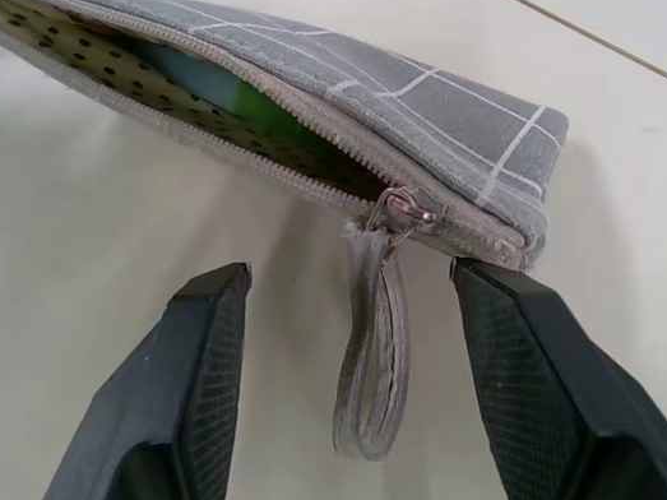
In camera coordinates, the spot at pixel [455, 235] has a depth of ten centimetres.
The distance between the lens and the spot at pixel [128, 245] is eighteen centimetres.
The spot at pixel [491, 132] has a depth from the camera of sixteen centimetres.
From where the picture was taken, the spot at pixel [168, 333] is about seven centimetres away.
